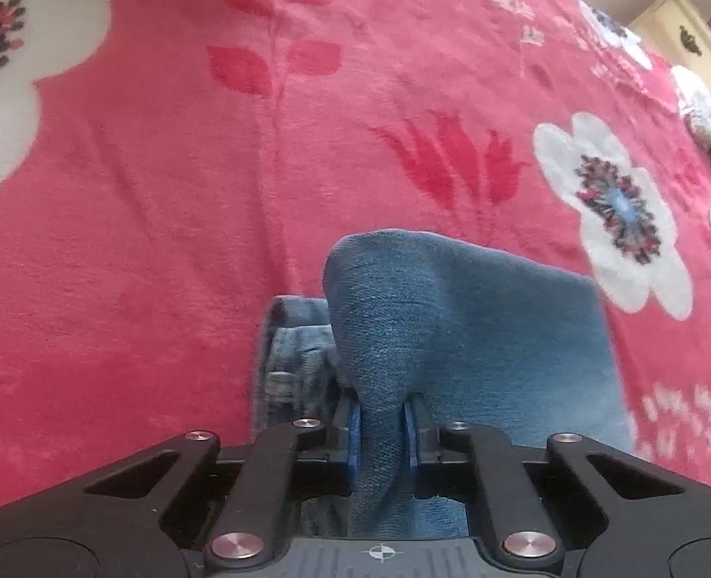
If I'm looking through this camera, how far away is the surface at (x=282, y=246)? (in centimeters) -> Approximately 26.6cm
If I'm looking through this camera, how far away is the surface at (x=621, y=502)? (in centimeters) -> Approximately 6.7cm
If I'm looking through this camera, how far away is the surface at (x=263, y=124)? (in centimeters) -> Approximately 29.4cm
